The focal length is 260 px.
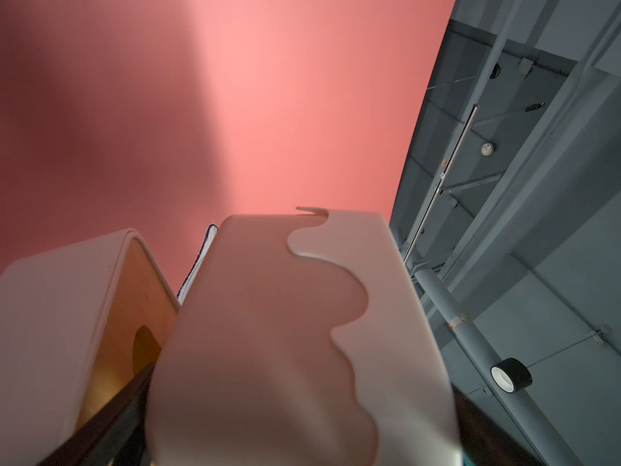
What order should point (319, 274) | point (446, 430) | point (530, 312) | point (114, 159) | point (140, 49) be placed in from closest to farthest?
point (446, 430), point (319, 274), point (140, 49), point (114, 159), point (530, 312)

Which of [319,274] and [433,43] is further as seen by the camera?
[433,43]

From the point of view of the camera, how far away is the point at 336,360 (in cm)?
7.6

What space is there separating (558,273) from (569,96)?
1.365m

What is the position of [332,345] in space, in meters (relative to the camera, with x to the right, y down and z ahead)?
(0.006, 0.031, 0.079)

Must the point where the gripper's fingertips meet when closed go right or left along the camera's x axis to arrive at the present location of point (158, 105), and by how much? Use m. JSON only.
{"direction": "left", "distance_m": 0.173}

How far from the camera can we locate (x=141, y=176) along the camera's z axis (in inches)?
13.16

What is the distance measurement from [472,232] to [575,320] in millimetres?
924

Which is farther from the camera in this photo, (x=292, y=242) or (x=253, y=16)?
(x=253, y=16)

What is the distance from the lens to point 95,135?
0.281 m

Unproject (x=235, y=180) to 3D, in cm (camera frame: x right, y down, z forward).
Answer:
(-12.1, -7.8, 40.4)

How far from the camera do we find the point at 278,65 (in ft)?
1.063

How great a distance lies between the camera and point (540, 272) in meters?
2.407

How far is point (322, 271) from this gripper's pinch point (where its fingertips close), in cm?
3.7

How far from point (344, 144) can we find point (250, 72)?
195 mm

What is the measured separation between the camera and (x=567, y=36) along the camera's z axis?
1425 mm

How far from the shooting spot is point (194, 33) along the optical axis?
264mm

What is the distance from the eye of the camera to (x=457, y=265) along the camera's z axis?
261.3 cm

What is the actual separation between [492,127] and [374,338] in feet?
10.087

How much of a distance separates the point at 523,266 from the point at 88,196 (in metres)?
3.126

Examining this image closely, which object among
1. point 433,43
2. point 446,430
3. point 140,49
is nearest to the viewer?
point 446,430

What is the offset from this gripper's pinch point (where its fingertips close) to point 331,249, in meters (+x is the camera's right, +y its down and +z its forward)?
(0.017, -0.042, 0.011)

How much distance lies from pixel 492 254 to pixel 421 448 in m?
2.861

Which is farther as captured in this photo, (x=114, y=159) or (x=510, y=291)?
(x=510, y=291)

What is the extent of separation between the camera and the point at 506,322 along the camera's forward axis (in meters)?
2.767

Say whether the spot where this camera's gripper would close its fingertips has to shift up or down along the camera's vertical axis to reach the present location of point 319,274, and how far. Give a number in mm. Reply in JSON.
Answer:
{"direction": "up", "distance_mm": 34}

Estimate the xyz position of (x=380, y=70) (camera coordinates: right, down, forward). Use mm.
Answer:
(101, -224, 390)
